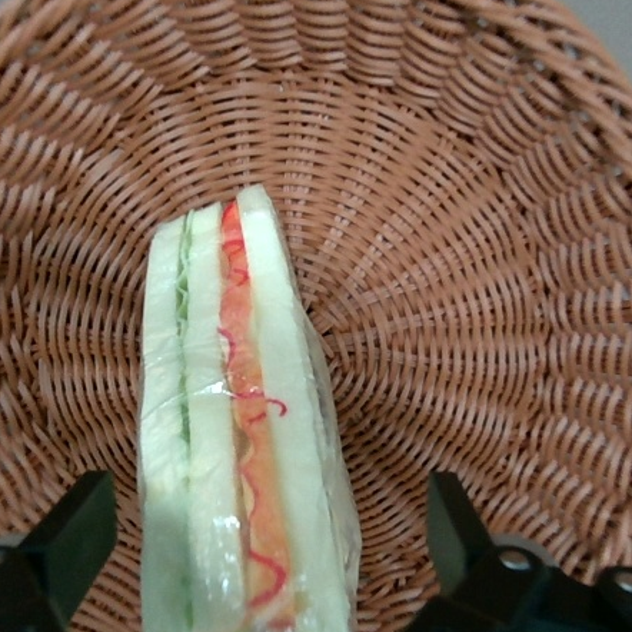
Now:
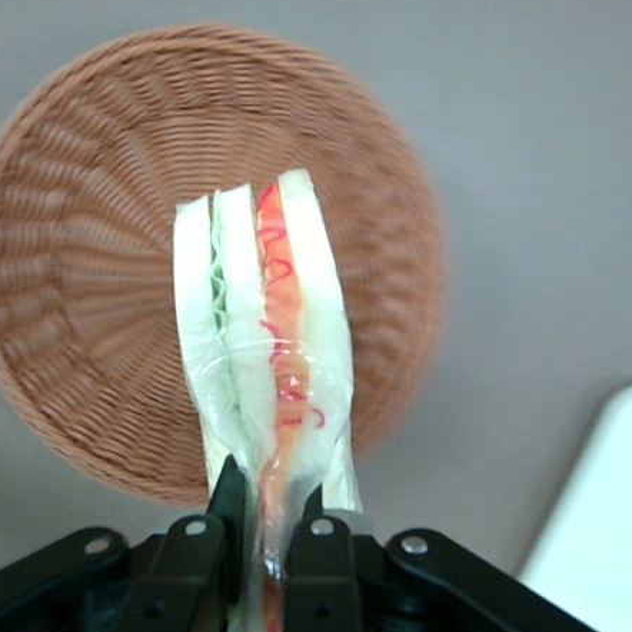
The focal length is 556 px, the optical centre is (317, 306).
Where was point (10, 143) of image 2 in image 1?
out of view
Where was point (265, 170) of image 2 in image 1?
[387, 186]
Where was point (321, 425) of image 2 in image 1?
moved
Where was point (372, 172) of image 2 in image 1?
[584, 211]
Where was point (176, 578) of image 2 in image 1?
on the gripper
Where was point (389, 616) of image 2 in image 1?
on the gripper
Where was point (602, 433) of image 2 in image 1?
out of view
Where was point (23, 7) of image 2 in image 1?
out of view
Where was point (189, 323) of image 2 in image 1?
moved
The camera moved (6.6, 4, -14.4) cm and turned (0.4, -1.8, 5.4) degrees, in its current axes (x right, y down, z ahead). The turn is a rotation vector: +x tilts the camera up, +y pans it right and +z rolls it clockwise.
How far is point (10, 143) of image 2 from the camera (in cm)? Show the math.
Match in image 1: out of view, so can't triangulate
Estimated depth ~ 32.7 cm
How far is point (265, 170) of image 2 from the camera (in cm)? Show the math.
Match in image 1: (387, 186)
Lens distortion: small
Without the rotation = (387, 186) rotated by (-0.4, 1.8, -5.4) degrees = (393, 183)
Shift in x = 393 - 265 = 128 px
Pixels from centre = 393 - 317 = 76 px
Depth = (focal length * move right - pixels from centre * move ahead) / shift = (556 * 6.6 - 76 * (-14.4)) / 128 = (3669.6 - (-1094.4)) / 128 = 4764 / 128 = 37.2 cm
